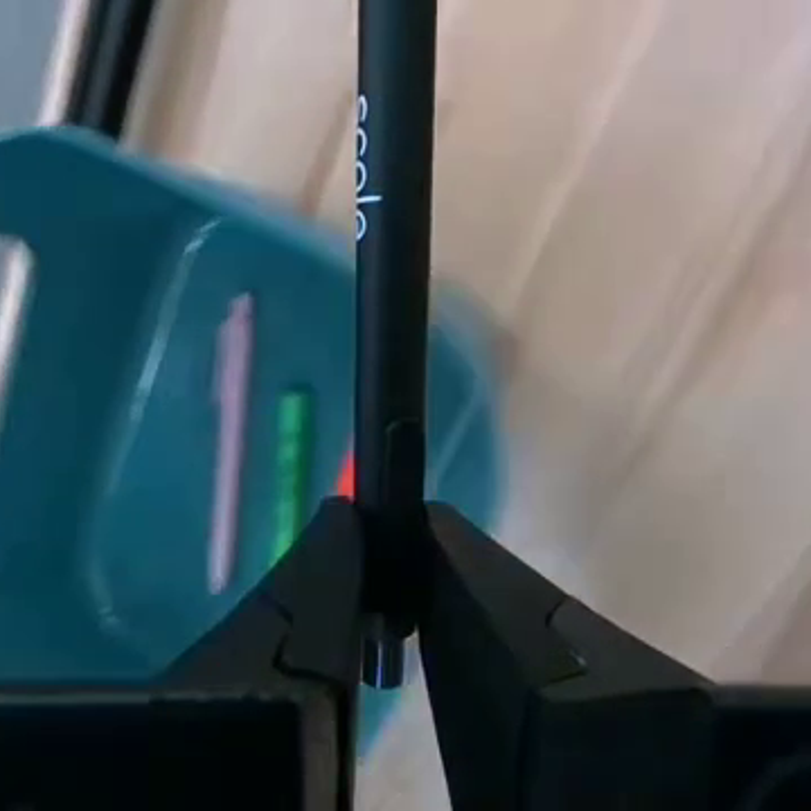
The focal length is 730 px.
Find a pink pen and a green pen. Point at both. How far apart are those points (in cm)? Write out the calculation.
Pink pen: pixel (235, 330), depth ≈ 32.2 cm
Green pen: pixel (291, 471), depth ≈ 32.9 cm
Gap across the image ≈ 6.8 cm
Depth gap = 32.9 − 32.2 = 0.7 cm
Straight-line distance = √(gap across the image² + depth gap²) = √(6.8² + 0.7²) = 6.8 cm
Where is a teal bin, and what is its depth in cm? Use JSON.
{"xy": [82, 604], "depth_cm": 38.1}
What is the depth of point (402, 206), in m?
0.092
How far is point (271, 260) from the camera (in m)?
0.308
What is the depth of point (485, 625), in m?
0.069
